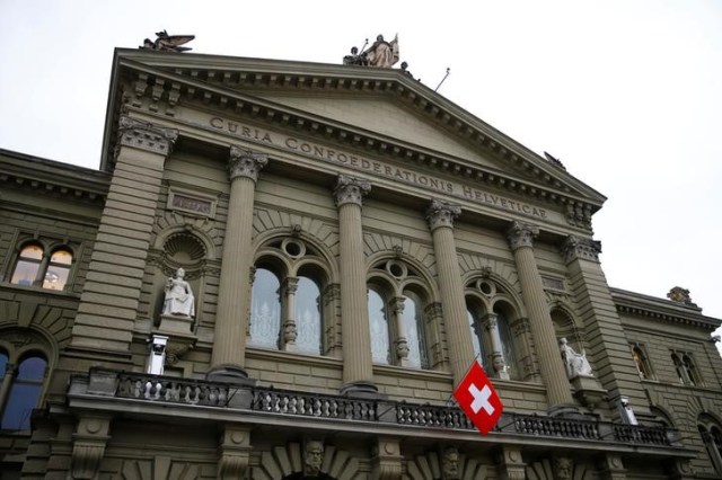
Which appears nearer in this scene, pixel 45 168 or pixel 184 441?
pixel 184 441

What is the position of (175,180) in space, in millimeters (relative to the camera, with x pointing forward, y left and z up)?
(19172, 6291, 2008)

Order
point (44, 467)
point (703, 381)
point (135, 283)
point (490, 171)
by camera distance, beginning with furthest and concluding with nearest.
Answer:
point (703, 381) > point (490, 171) > point (135, 283) > point (44, 467)

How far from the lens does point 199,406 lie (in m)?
13.8

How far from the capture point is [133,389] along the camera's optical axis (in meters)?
13.7

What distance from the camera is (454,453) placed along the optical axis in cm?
1661

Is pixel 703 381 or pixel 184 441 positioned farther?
pixel 703 381

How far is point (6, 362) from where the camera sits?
18016mm

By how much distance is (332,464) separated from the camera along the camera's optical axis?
50.4ft

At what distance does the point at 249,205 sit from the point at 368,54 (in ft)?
38.2

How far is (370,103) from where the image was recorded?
25.1 metres

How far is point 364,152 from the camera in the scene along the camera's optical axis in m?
23.0

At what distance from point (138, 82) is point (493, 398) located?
1526cm

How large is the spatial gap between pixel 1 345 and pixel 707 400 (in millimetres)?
34301

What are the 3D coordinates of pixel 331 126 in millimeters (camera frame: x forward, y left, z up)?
(21938, 1160, 4398)

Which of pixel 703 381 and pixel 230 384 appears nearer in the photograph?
pixel 230 384

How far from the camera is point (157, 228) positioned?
17.9m

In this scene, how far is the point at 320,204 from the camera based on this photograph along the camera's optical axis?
21641mm

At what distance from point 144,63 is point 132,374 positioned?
423 inches

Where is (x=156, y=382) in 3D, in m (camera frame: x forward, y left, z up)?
(13.93, 5.04, -3.51)

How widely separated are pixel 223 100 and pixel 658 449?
1986cm

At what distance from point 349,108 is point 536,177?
9.59 metres

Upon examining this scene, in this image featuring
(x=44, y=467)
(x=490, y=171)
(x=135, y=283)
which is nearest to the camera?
(x=44, y=467)
